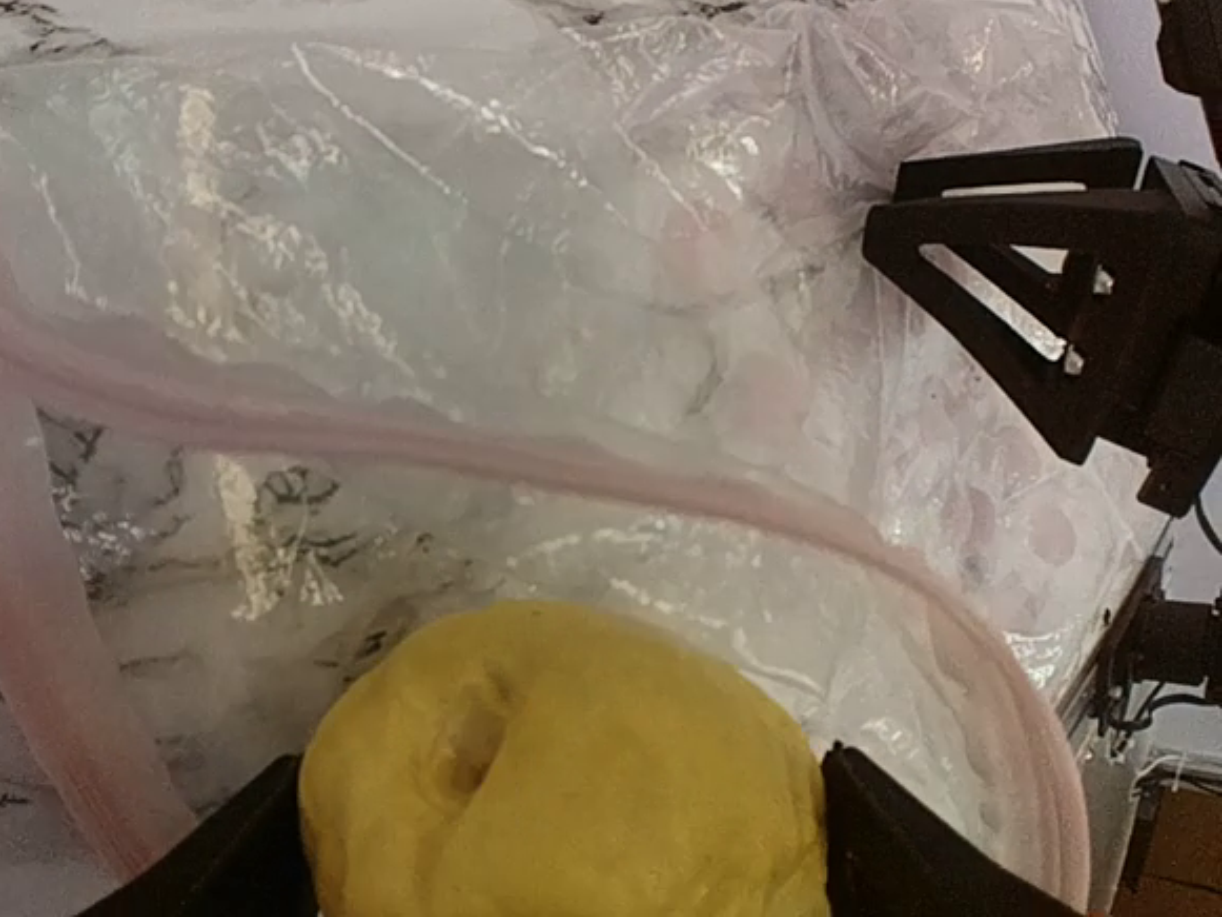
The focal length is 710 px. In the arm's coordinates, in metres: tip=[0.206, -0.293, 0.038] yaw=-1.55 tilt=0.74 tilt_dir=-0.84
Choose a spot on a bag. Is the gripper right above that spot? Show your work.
Bag: pixel (303, 348)
Going straight down, the gripper lands at: (569, 795)
Offset right in the image ≈ -0.029 m
Offset up in the image ≈ 0.066 m
Image right, in the arm's axes = (cos(yaw), sin(yaw)) = (cos(-1.55), sin(-1.55)) = (0.021, -1.000)
Image up, in the arm's axes = (-sin(yaw), cos(yaw)) = (1.000, 0.021)
Move = offset right × image right + offset up × image up = -0.029 × (0.021, -1.000) + 0.066 × (1.000, 0.021) = (0.065, 0.030) m
New position = tip + move = (0.206, -0.293) + (0.065, 0.030) = (0.271, -0.263) m
Length of the move = √(0.065² + 0.030²) = 0.072 m
Lined up (within 0.02 m)? 0.072 ≥ 0.02, so no
